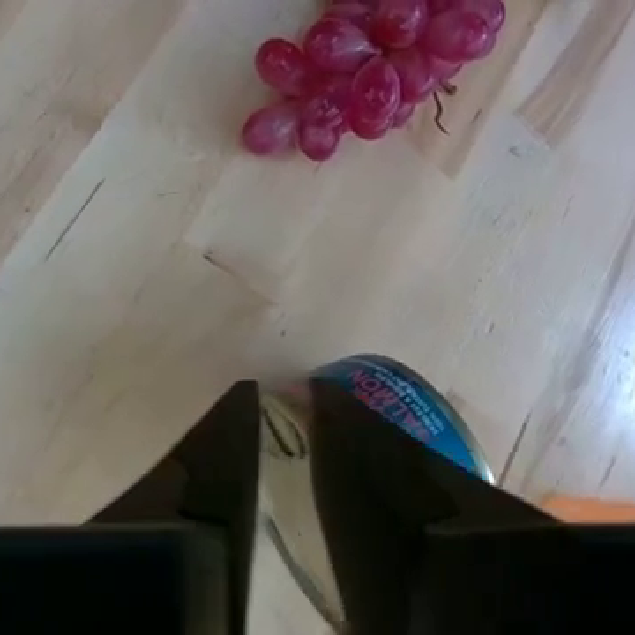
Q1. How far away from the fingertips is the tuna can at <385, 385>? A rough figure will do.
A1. around 64 millimeters

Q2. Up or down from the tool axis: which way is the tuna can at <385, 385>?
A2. down

